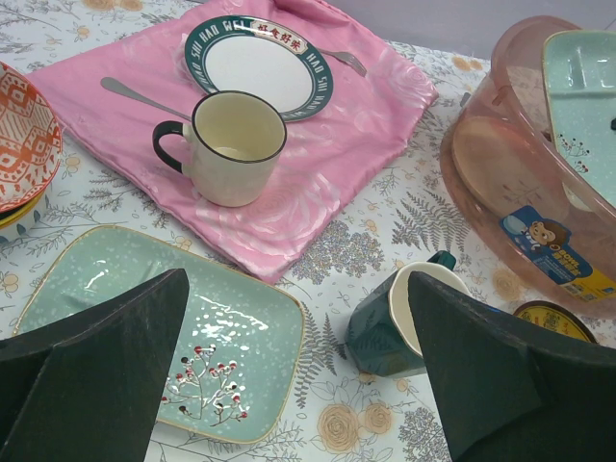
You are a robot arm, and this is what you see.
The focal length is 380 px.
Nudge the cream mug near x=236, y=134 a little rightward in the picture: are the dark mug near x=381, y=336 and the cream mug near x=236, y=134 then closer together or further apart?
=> closer together
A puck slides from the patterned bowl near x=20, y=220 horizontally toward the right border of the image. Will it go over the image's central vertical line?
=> yes
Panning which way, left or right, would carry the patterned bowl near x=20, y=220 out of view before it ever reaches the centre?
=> right
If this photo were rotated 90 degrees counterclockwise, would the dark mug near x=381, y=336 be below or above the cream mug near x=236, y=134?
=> above
